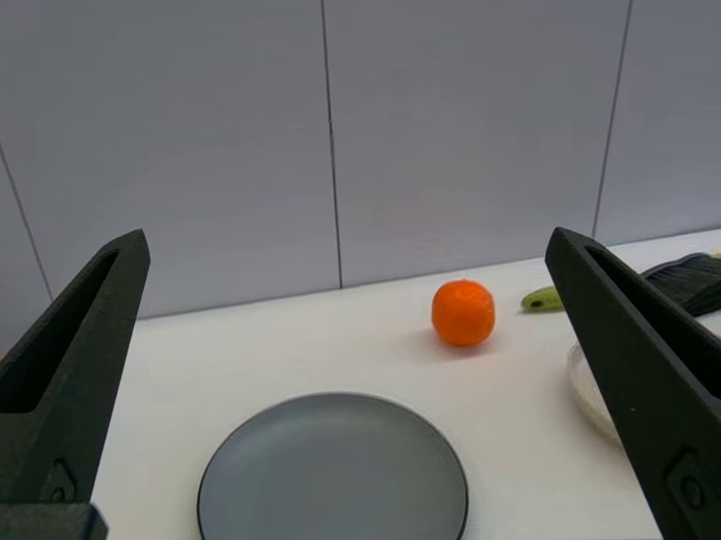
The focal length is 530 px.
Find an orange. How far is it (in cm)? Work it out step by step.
Pixel: (462, 302)
Endpoints: (463, 279), (463, 346)
Size in pixels = 346 − 279 = 67 px
True size ≈ 7.7 cm
Distance from the camera = focal length × true size / size in pixels = 530 × 7.7 / 67 = 60.9 cm
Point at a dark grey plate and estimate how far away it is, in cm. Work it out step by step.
Pixel: (334, 473)
Endpoints: (205, 471), (461, 468)
Size in pixels = √((461 − 205)² + (471 − 468)²) = 256 px
True size ≈ 22.1 cm
Distance from the camera = focal length × true size / size in pixels = 530 × 22.1 / 256 = 45.8 cm
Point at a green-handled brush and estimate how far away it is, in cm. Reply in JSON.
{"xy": [707, 282], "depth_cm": 64.9}
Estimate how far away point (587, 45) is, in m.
0.69
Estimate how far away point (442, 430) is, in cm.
51.6
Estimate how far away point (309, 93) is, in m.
0.66
